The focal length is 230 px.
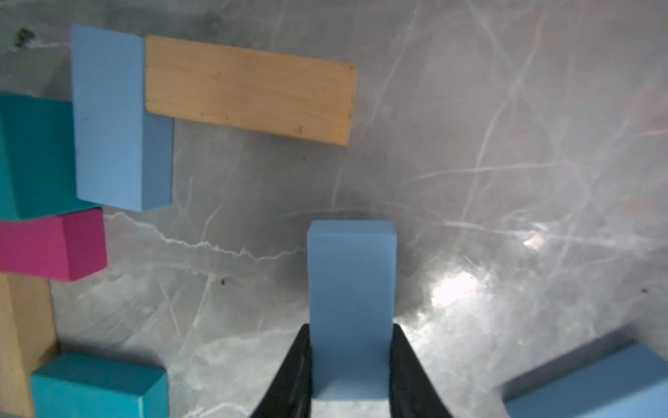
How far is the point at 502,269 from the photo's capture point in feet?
0.318

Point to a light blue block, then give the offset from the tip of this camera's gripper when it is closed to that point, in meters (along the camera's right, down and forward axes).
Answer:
(350, 275), offset (-0.001, -0.030, -0.019)

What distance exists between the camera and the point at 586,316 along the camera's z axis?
0.097 m

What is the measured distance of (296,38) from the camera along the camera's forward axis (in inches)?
3.53

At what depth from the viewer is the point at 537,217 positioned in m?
0.092

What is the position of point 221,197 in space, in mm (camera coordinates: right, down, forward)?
(-52, -3, 104)

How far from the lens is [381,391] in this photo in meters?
0.082

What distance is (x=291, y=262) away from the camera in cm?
10.6

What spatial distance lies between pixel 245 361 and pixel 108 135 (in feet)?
0.359

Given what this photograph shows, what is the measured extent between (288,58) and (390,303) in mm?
83

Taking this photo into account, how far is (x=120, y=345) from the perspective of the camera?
0.122 metres

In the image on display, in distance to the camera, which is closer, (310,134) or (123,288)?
(310,134)

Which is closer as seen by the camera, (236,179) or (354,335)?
(354,335)

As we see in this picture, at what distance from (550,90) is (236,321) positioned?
15.8 centimetres

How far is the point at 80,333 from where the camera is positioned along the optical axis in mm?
123

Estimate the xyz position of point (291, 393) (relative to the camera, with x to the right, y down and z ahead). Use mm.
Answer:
(-13, 48, 64)

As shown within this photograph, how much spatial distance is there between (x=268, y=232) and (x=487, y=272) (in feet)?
0.312
